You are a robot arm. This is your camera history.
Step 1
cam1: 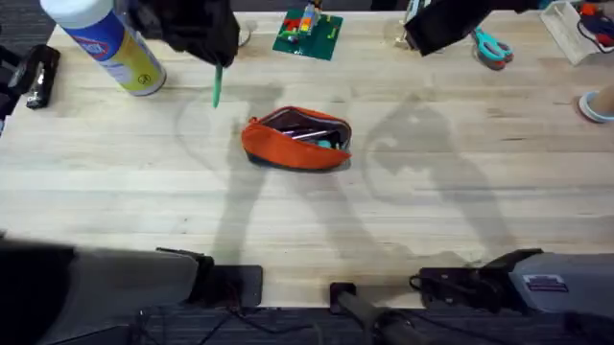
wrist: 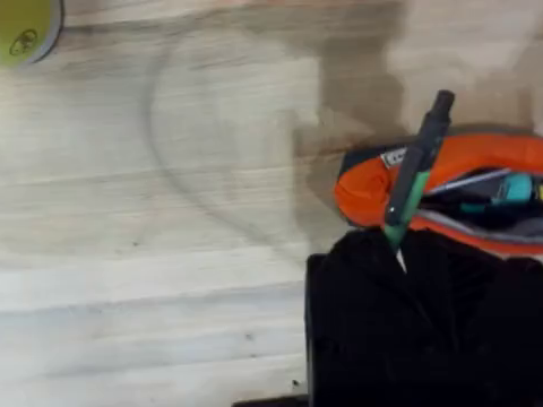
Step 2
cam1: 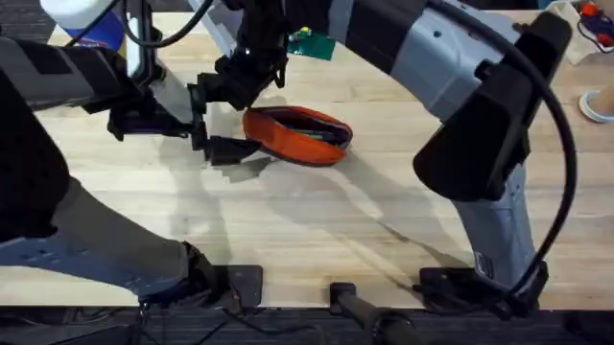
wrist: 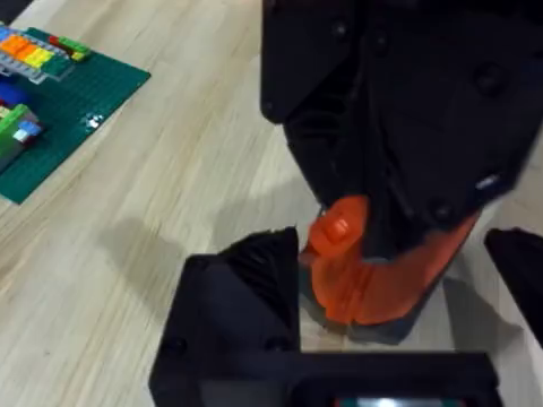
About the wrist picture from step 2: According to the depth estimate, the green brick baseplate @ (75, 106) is 37.8 centimetres from the camera.
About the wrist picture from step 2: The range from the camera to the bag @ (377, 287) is 19.3 centimetres.
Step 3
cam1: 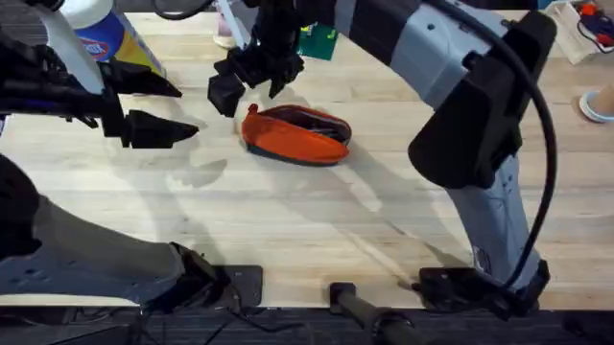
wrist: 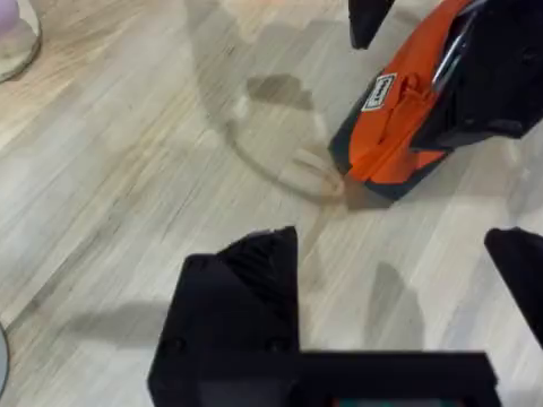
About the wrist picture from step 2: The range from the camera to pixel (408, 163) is 13.6 centimetres.
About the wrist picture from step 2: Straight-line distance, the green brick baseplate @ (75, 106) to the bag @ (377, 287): 31.6 centimetres.
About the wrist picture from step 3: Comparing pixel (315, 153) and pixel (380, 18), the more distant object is pixel (315, 153).
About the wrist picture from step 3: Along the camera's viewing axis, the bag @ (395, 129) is 28.8 centimetres out.
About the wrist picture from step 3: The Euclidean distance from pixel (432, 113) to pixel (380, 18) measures 10.0 centimetres.
